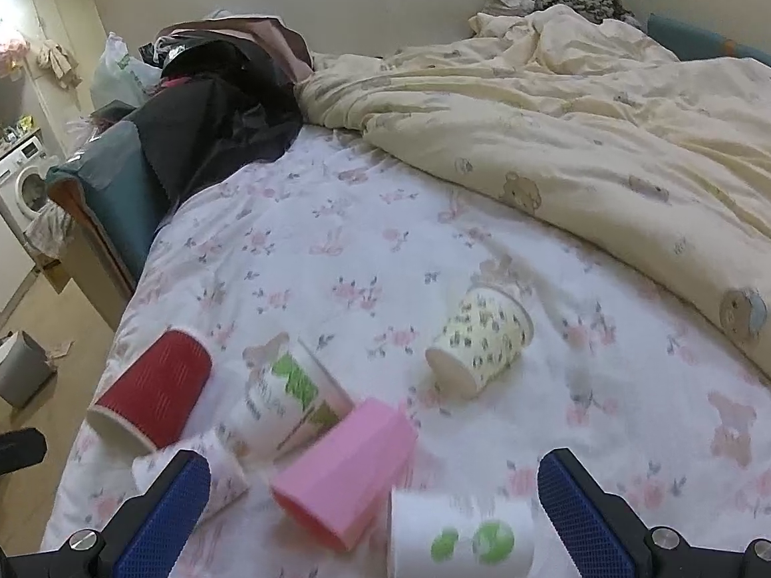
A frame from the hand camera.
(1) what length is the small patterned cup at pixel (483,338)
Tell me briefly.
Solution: close to 0.099 m
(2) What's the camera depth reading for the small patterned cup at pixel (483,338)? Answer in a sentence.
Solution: That's 0.297 m.
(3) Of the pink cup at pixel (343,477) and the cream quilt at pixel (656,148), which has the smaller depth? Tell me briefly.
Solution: Should be the pink cup.
